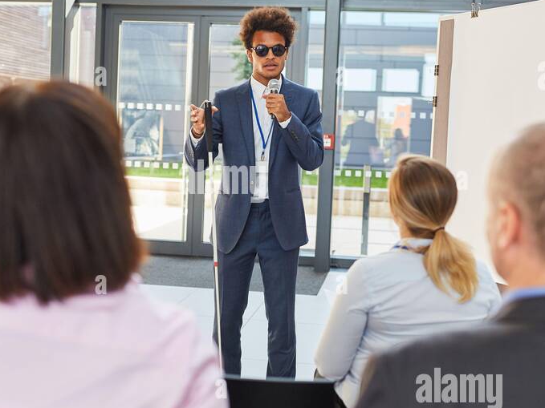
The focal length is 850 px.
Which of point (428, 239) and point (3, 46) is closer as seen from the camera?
point (428, 239)

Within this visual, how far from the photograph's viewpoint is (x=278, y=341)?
3.51 meters

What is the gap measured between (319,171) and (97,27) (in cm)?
240

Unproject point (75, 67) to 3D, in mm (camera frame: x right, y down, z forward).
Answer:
(-1785, -1233, 7646)

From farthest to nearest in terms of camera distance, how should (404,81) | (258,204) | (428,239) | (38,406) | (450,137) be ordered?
(404,81) > (450,137) > (258,204) > (428,239) > (38,406)

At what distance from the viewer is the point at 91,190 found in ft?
3.31

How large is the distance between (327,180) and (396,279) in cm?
534

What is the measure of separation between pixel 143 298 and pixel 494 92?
164 inches

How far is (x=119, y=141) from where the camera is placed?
1.07 metres

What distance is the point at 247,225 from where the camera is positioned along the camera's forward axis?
350 centimetres

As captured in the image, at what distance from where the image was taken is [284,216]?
11.4 ft

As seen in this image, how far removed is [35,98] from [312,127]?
2.67m

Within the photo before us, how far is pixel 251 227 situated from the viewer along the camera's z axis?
11.5ft

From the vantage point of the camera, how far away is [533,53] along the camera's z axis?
14.7 ft

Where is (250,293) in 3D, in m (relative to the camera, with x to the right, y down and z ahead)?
(-0.17, 0.69, 6.58)

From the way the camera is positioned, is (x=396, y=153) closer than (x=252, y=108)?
No

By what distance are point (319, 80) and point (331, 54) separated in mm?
262

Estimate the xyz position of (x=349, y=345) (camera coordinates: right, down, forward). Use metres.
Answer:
(0.20, 0.37, 2.22)

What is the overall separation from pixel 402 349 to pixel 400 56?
671 cm

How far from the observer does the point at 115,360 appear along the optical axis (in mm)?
986

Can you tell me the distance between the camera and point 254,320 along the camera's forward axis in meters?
5.66

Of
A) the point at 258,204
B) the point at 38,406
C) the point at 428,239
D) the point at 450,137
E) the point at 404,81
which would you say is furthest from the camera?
the point at 404,81

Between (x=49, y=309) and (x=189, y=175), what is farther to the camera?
(x=189, y=175)
